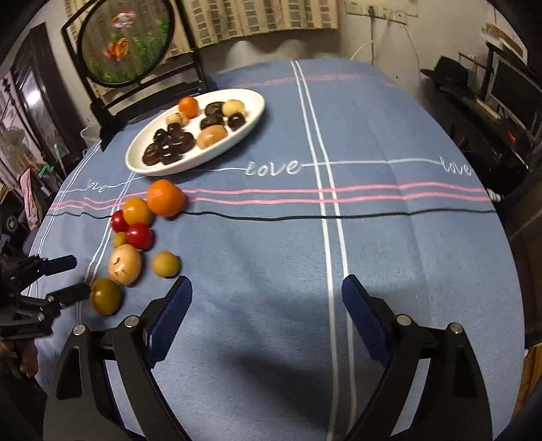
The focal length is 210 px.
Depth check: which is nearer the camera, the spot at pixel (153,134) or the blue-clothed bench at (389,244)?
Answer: blue-clothed bench at (389,244)
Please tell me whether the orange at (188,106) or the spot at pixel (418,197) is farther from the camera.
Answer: orange at (188,106)
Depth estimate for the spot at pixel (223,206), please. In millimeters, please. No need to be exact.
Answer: 221
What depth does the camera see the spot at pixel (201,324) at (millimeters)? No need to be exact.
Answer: 151
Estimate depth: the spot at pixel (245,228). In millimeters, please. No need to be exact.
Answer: 200
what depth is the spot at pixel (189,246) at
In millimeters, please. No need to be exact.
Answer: 200
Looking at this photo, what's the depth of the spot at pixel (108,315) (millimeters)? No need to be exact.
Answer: 164
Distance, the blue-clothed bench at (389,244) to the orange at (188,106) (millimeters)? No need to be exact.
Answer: 394
